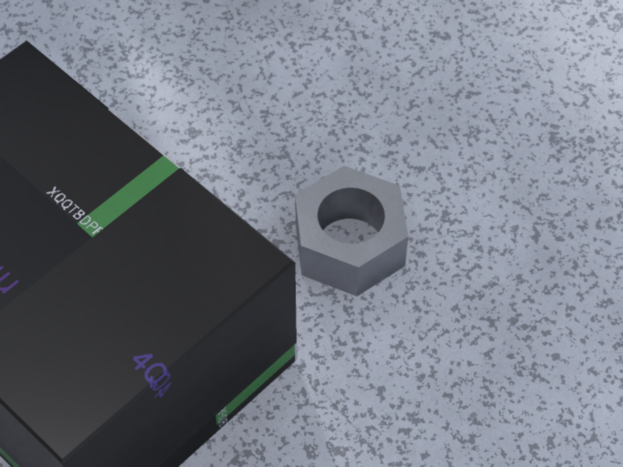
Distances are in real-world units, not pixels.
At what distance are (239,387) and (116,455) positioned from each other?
48 millimetres

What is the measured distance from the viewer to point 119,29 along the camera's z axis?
1.652 feet

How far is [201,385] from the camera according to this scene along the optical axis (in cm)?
39.0

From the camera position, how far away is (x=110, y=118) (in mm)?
412

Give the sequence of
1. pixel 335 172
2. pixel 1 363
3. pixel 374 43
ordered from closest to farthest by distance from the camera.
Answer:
1. pixel 1 363
2. pixel 335 172
3. pixel 374 43

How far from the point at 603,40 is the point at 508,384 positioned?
0.138 metres

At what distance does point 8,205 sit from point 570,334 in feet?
0.553

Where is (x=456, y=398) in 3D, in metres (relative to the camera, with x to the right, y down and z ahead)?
(0.042, 0.048, 0.426)

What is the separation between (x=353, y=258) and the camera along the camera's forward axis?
17.03 inches

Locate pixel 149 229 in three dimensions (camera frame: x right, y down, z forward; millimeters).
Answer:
(-43, -1, 392)

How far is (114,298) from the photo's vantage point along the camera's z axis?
1.248 ft

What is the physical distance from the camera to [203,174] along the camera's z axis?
470 millimetres

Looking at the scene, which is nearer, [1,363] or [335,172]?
[1,363]

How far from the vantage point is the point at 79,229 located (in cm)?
39.2

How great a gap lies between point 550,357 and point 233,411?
0.312 feet

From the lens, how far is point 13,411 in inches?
14.27

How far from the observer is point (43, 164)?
40.4 centimetres

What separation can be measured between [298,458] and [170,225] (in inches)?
3.06

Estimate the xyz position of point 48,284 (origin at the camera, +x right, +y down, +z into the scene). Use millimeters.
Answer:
(-68, 13, 383)

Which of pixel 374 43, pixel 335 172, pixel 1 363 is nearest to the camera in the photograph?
pixel 1 363

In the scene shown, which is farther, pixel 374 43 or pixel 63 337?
pixel 374 43

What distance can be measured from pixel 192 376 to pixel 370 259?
7.5 centimetres
